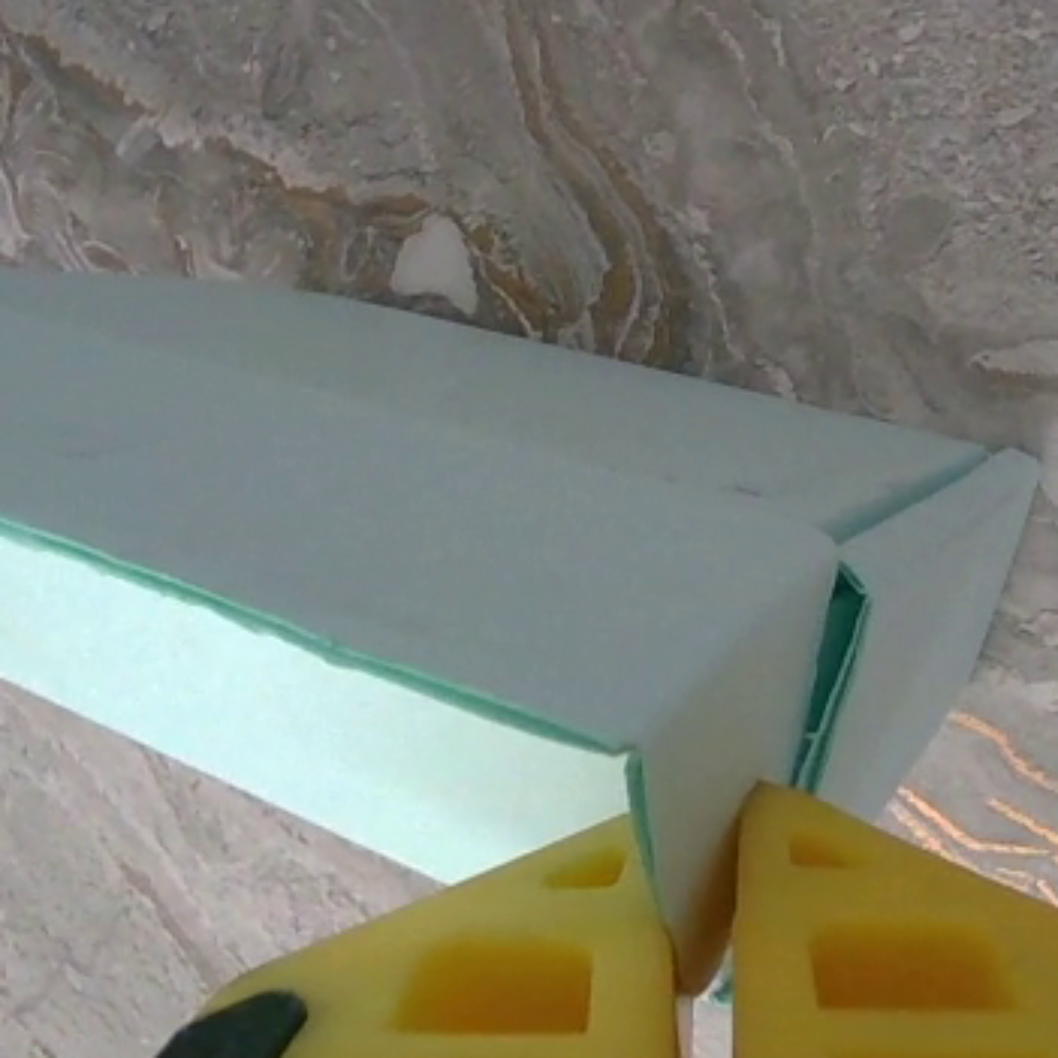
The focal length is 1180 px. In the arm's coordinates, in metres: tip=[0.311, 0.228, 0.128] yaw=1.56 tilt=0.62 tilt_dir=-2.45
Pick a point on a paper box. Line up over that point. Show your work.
Paper box: at (468, 595)
Where the gripper would land: (847, 748)
Gap right in the image ≈ -0.016 m
Gap up in the image ≈ 0.022 m
Image right, in the arm's axes = (cos(yaw), sin(yaw)) = (cos(1.56), sin(1.56)) = (0.011, 1.000)
Image up, in the arm's axes = (-sin(yaw), cos(yaw)) = (-1.000, 0.011)
Move = gap right * image right + gap up * image up = -0.016 * (0.011, 1.000) + 0.022 * (-1.000, 0.011) = (-0.022, -0.016) m
Target = tip + move = (0.311, 0.228) + (-0.022, -0.016) = (0.289, 0.212) m
Distance to move = sqrt((-0.022)^2 + (-0.016)^2) = 0.027 m
Lined up before moving (within 0.02 m)? 0.027 >= 0.02, so no
